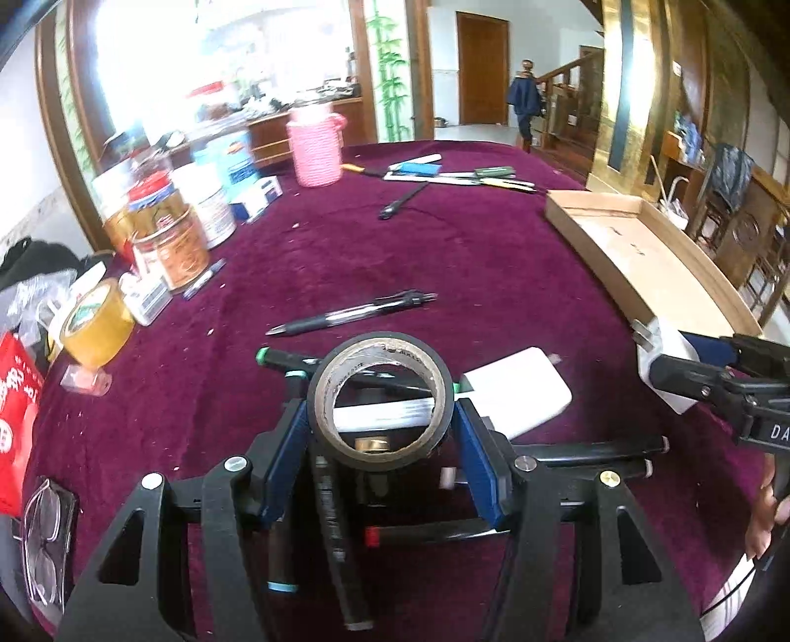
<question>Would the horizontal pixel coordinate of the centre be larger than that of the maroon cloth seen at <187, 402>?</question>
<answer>yes</answer>
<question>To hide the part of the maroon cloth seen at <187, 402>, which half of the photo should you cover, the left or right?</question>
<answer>left</answer>
